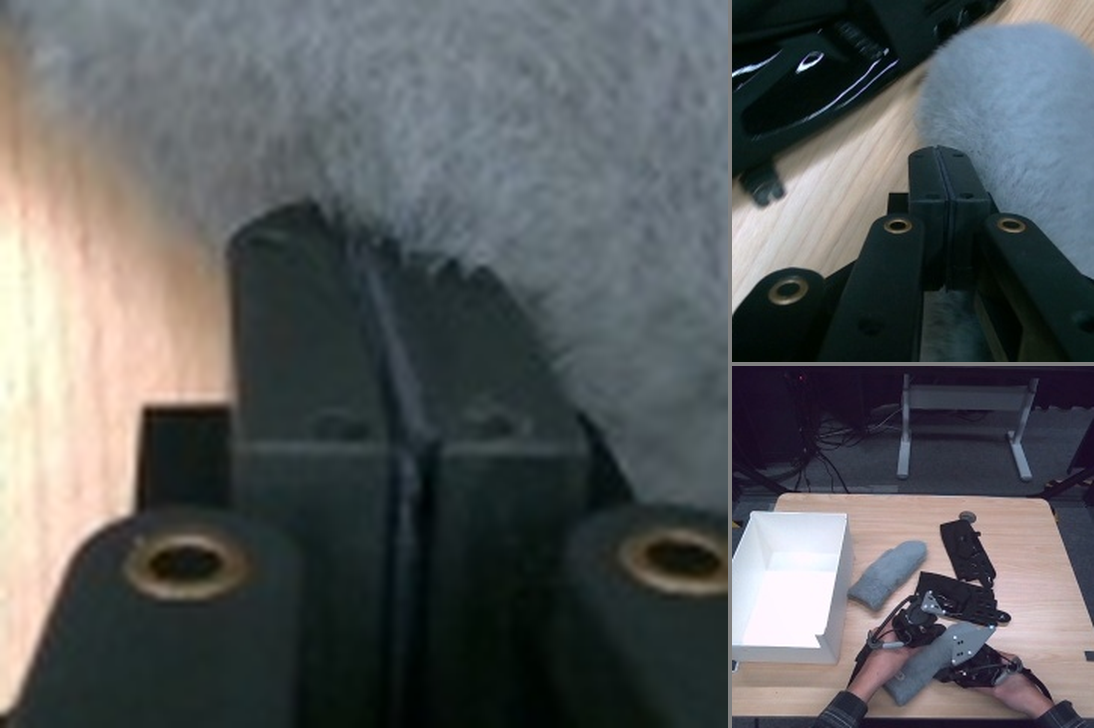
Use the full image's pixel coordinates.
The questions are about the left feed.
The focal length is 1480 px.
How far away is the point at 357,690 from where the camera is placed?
0.265 feet

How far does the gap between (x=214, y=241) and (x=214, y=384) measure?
0.040 feet

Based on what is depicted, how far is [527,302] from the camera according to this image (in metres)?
0.10

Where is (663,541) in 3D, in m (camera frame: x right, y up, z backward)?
(0.014, -0.008, -0.074)

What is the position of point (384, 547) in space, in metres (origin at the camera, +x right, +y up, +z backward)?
(0.001, -0.009, -0.079)

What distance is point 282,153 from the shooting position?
99 millimetres

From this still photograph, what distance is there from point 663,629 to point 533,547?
0.01m

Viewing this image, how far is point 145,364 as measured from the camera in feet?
0.39

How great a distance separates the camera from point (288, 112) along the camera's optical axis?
0.10 meters

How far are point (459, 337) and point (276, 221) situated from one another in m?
0.02

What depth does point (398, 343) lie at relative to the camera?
88mm

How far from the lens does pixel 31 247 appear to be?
0.12 m

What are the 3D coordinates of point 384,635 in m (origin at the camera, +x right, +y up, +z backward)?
(0.001, -0.014, -0.081)

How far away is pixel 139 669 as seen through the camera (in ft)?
0.21

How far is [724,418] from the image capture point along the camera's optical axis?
94 millimetres
